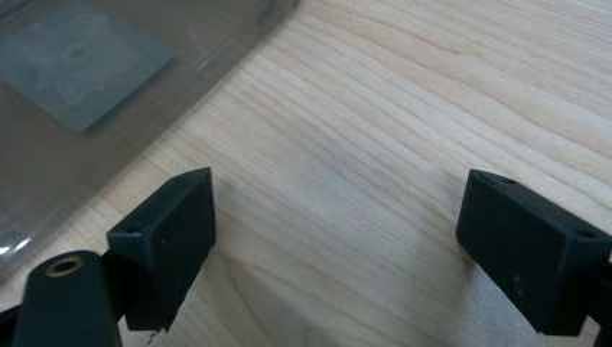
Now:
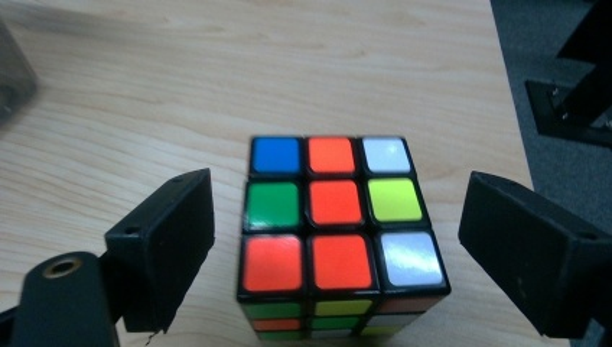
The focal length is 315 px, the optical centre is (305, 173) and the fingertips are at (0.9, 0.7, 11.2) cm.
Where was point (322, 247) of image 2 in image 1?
out of view
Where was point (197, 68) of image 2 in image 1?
[501, 11]
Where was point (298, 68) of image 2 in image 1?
out of view
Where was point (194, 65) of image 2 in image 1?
[496, 6]
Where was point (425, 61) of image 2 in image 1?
out of view
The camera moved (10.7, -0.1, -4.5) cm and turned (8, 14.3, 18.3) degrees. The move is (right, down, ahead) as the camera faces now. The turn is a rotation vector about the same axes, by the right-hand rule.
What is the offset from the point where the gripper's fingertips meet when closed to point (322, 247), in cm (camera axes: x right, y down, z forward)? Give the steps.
Same point in image 1: out of view, so can't triangulate
Estimated depth ≈ 8.6 cm
Right of the camera = (x − centre x) × depth ÷ focal length = (322 − 305) × 8.6 ÷ 315 = 0.5 cm
Down from the camera = (y − centre y) × depth ÷ focal length = (247 − 173) × 8.6 ÷ 315 = 2.0 cm
From the fingertips = (right, down, depth) − fingertips = (0.5, 2.0, 8.6) − (0.9, 0.7, 11.2) = (-0.4, 1.3, -2.6) cm
Would the fingertips close on that exact spot? maybe
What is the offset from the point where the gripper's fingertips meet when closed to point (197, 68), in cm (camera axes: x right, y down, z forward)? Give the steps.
Same point in image 1: (501, 11)
Lens distortion: small
Without the rotation = (501, 11) rotated by (-8, -14.3, -18.3) degrees = (354, 41)
Disparity in x = 354 − 197 = 157 px
Pixels from centre = 354 − 305 = 49 px
Depth = (focal length × move right − pixels from centre × move ahead) ÷ disparity = (315 × 10.7 − 49 × (-4.5)) ÷ 157 = (3370.5 − (-220.5)) ÷ 157 = 3591 ÷ 157 = 22.9 cm
Right of the camera = (x − centre x) × depth ÷ focal length = (197 − 305) × 22.9 ÷ 315 = -7.9 cm
Down from the camera = (y − centre y) × depth ÷ focal length = (68 − 173) × 22.9 ÷ 315 = -7.6 cm
From the fingertips = (right, down, depth) − fingertips = (-7.9, -7.6, 22.9) − (0.9, 0.7, 11.2) = (-8.8, -8.3, 11.7) cm
Would the fingertips close on that exact spot? no
